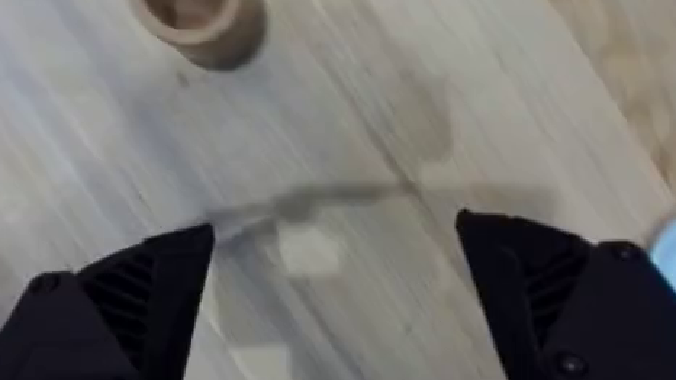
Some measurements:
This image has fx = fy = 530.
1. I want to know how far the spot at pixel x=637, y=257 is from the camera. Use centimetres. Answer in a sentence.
I'd say 15.9 cm.
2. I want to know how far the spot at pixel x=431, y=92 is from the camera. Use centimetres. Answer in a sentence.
I'd say 32.1 cm.
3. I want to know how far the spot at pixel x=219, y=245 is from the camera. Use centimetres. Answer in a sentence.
I'd say 32.5 cm.
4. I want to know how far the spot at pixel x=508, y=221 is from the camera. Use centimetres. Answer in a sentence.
I'd say 18.5 cm.
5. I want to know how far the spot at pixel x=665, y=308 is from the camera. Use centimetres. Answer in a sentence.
I'd say 14.3 cm.
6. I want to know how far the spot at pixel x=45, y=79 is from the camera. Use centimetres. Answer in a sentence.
I'd say 31.6 cm.
